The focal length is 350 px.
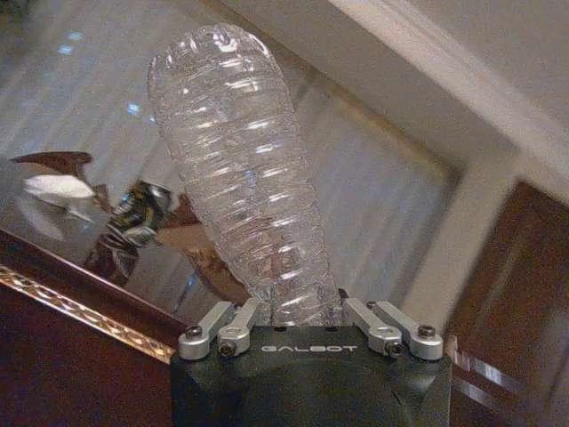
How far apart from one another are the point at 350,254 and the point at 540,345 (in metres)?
1.249

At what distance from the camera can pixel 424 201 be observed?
2778mm

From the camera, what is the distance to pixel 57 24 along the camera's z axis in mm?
2291

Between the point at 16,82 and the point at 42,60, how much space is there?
0.722ft

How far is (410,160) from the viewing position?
9.114 ft

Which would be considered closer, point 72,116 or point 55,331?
point 55,331

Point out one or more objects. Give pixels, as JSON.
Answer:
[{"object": "clear ribbed plastic bottle", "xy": [244, 187]}]

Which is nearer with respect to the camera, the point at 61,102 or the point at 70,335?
the point at 70,335

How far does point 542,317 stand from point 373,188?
135.0cm

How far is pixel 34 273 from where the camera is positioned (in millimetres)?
300

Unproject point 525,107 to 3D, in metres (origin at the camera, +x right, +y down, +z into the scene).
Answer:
(1.428, -0.633, 2.008)

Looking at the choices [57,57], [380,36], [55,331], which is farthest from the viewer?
[57,57]

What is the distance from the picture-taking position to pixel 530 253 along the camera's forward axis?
1.904 m

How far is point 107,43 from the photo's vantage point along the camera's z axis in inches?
92.63

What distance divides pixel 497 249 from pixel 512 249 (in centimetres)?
7.8

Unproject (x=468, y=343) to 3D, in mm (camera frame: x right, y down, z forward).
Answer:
(1003, 687, 1847)

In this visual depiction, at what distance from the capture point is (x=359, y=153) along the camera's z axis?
8.920 feet

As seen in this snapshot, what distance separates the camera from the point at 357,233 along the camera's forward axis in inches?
105.38
